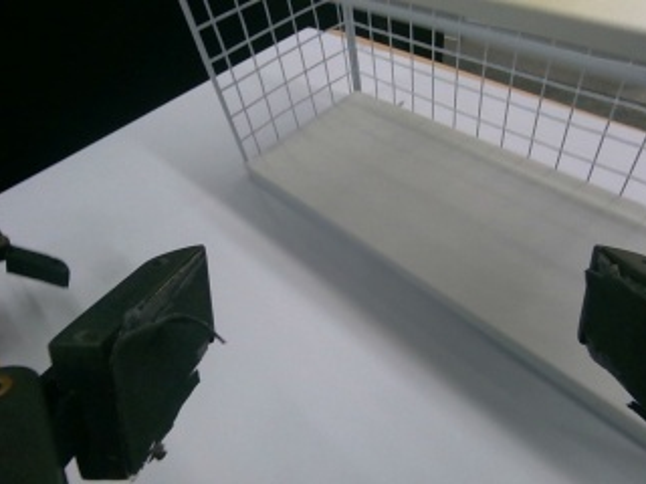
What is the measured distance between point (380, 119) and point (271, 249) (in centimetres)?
17.2

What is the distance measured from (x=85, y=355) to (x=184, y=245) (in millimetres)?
334

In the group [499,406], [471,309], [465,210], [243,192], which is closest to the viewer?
[499,406]

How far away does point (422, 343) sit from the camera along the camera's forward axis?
0.282 meters

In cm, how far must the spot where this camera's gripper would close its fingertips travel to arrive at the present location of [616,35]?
9.3

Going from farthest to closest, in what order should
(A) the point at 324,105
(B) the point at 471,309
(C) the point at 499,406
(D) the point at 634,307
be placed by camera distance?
1. (A) the point at 324,105
2. (B) the point at 471,309
3. (C) the point at 499,406
4. (D) the point at 634,307

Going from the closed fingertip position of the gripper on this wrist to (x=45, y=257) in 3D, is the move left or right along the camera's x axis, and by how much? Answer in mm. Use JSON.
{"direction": "left", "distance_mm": 208}

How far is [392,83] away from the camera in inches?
16.99

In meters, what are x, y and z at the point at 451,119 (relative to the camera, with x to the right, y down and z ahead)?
(0.125, -0.119, 0.417)

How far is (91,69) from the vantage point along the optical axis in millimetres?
857

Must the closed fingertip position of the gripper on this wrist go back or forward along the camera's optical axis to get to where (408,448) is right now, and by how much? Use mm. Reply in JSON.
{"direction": "forward", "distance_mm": 133}

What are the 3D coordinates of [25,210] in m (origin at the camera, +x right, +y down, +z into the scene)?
(-0.295, -0.031, 0.459)

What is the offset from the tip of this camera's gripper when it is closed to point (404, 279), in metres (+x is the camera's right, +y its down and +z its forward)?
(0.042, 0.021, 0.205)

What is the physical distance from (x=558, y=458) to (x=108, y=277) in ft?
1.152

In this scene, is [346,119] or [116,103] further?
[116,103]

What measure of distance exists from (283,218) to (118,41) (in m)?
0.679

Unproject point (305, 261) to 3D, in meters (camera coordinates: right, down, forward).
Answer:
(-0.013, 0.015, 0.347)

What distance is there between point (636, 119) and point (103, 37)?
4.604 ft

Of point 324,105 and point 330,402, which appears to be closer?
point 330,402

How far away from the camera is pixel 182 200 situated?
0.424m

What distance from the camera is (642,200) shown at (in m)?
0.318

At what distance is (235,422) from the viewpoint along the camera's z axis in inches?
10.89

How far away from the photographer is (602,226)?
294 millimetres

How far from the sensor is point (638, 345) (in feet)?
0.242

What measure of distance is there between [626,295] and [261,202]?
0.346m

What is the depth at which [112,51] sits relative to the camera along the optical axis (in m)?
0.851
